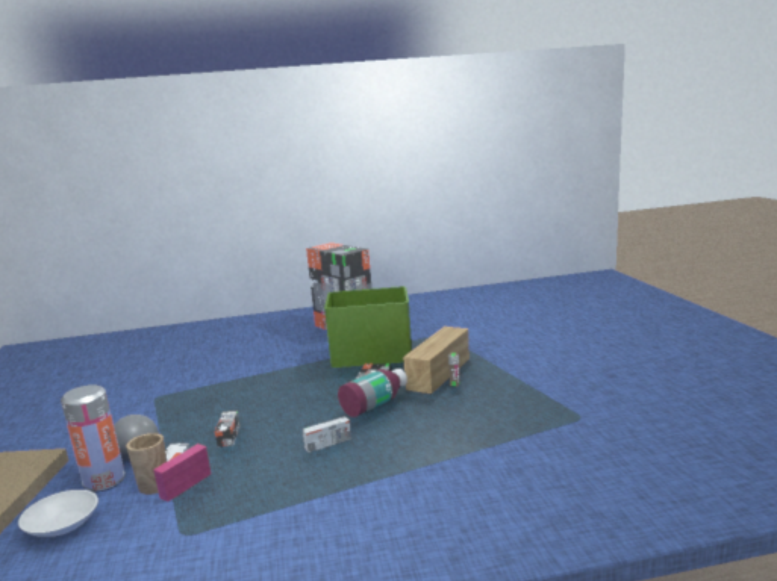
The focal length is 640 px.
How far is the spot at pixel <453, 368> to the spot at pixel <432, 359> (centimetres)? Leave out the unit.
5

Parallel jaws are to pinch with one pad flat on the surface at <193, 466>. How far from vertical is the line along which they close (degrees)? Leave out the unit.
90

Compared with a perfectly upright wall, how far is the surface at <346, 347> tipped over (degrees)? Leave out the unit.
0

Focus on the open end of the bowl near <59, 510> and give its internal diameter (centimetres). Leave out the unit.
8

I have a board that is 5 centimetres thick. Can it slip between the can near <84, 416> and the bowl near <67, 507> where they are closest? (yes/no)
no

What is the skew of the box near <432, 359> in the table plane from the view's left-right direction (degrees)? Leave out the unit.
61

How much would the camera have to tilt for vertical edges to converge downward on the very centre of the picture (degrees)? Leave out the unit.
75

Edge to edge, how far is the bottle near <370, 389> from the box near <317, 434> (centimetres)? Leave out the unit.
5

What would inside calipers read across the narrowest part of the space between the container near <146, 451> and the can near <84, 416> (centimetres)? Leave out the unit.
3

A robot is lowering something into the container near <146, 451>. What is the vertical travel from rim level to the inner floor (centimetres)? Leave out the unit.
6

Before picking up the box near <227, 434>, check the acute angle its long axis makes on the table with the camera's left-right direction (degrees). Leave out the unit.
87

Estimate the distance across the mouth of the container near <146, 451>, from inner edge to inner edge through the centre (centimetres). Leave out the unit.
4

